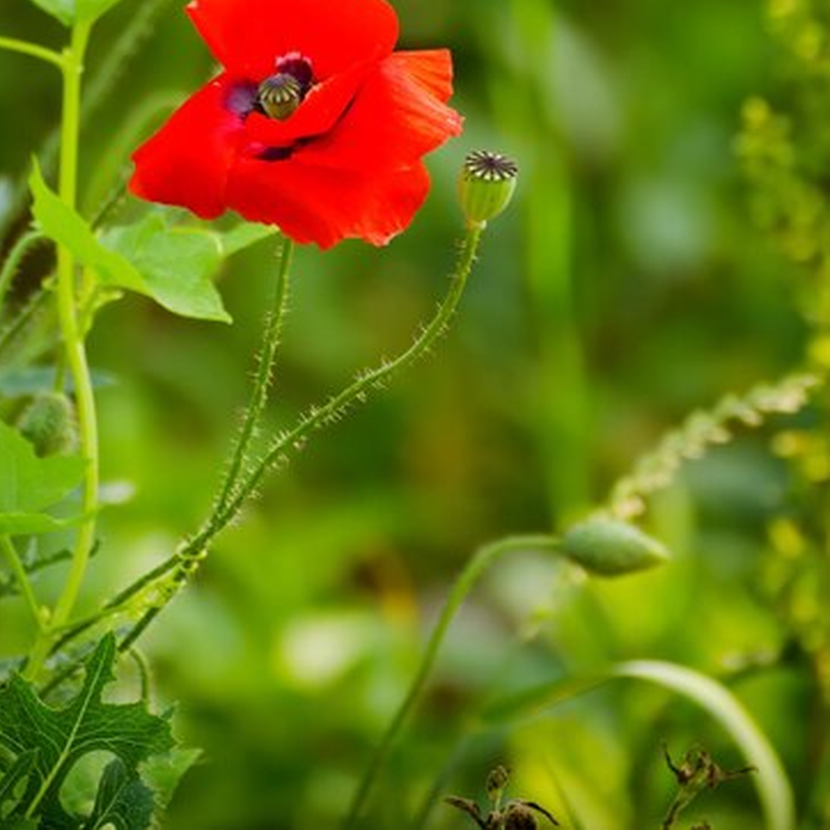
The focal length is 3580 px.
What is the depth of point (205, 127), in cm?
66.2
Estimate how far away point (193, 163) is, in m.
0.66
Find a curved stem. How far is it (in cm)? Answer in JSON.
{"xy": [72, 349], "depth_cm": 68.0}
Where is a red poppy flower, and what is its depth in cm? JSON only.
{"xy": [303, 111], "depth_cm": 65.9}
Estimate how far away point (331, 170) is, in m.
0.66
